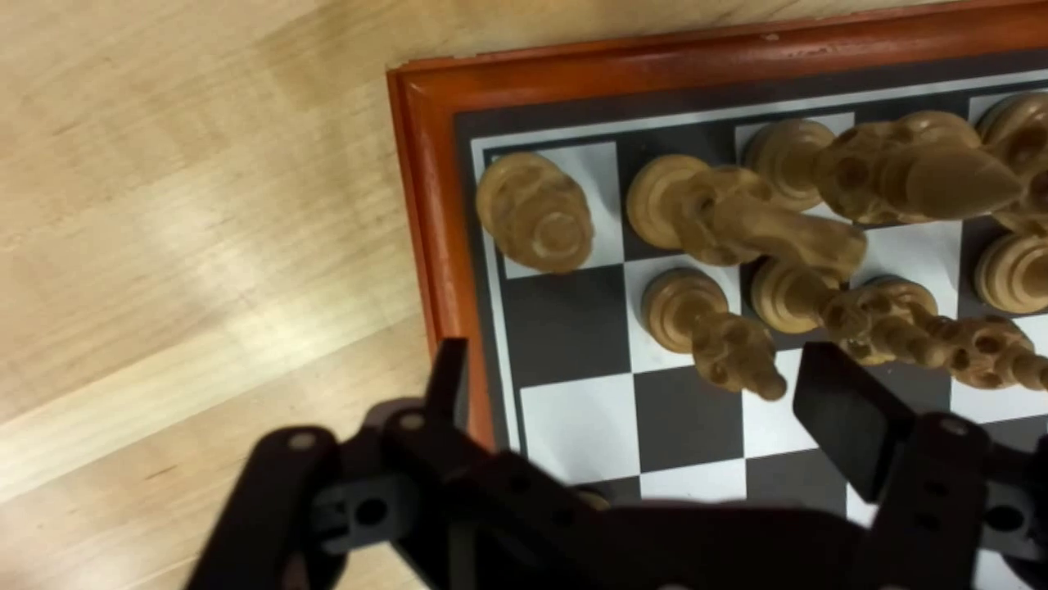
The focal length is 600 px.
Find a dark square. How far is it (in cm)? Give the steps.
Location: (689, 412)
Edge pixels: (638, 421), (741, 412)
Apparent span = sqrt((741 - 638)^2 + (421 - 412)^2) = 103 px
True span: about 3.9 cm
Distance = focal length * true span / apparent span = 600 * 3.9 / 103 = 22.7 cm
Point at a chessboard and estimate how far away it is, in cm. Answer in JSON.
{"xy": [609, 412], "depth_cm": 21.8}
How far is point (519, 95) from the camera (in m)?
0.19
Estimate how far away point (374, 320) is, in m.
0.22
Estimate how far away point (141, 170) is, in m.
0.20
